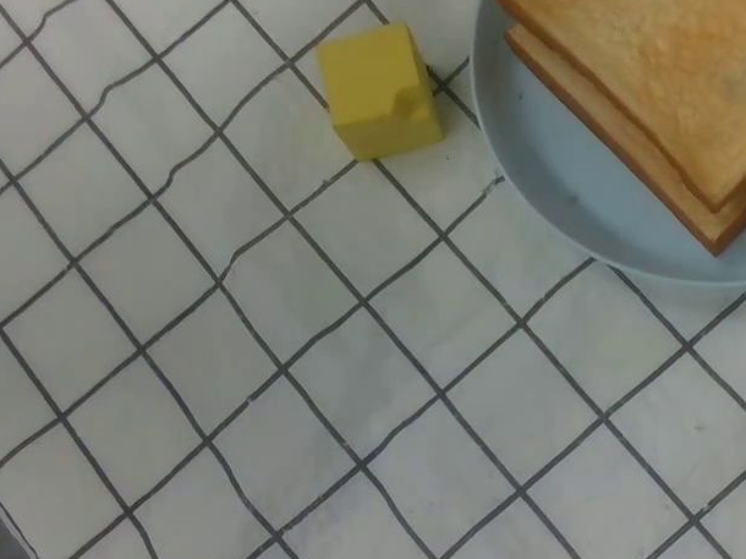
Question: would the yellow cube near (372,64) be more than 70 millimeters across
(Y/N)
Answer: N.

